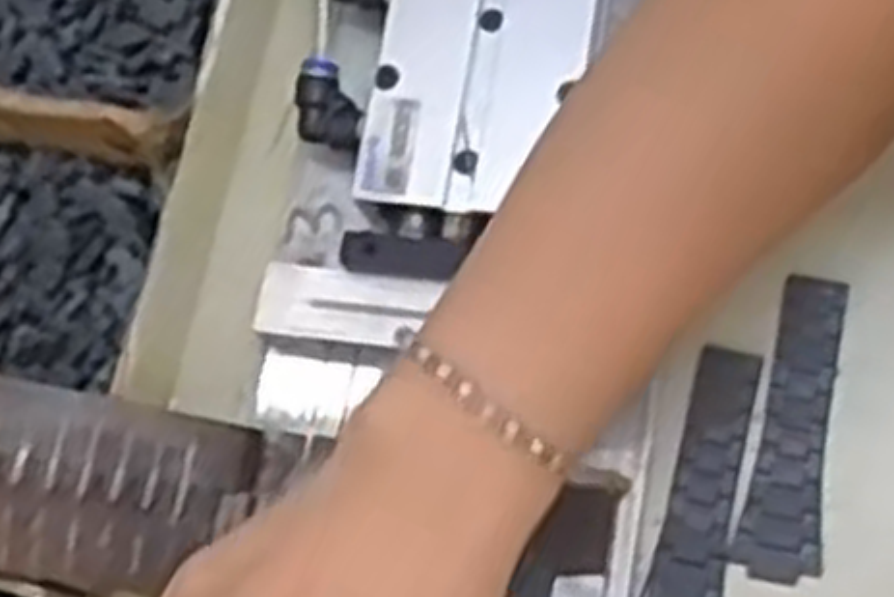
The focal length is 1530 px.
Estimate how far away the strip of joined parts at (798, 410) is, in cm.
43.2
